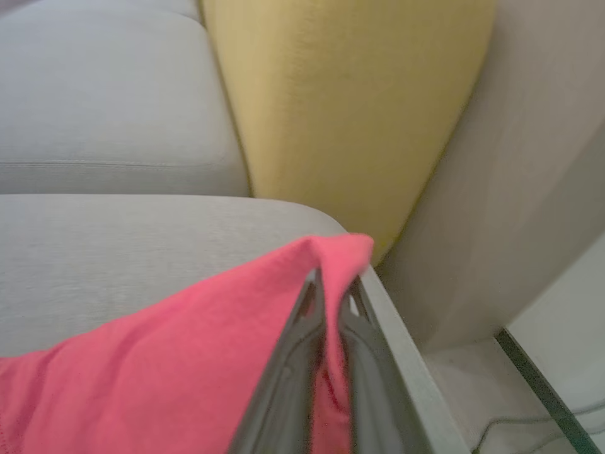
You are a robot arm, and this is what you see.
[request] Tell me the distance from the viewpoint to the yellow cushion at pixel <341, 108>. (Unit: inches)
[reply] Around 16.9 in.
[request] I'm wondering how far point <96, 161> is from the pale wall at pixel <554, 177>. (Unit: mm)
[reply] 599 mm
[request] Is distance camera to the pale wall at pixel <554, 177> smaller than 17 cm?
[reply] no
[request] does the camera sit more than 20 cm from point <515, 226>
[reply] yes
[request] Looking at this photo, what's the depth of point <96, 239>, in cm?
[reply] Estimated at 29.2 cm.
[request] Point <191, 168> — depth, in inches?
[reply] It's roughly 19.6 in from the lens.
